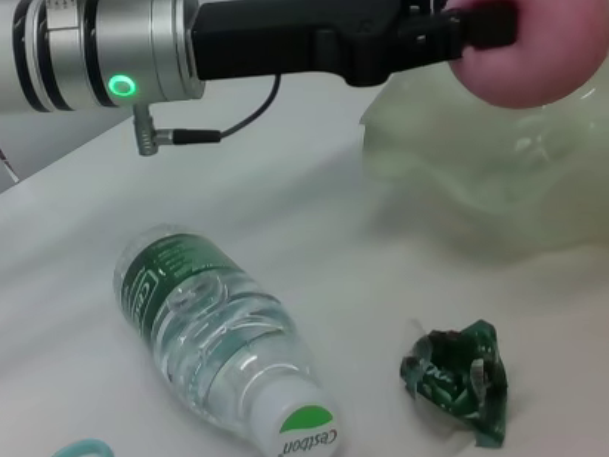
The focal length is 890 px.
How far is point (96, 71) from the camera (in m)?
0.419
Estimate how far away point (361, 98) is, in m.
0.656
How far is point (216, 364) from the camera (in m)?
0.352
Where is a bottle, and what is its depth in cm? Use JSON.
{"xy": [218, 337], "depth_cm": 36.1}
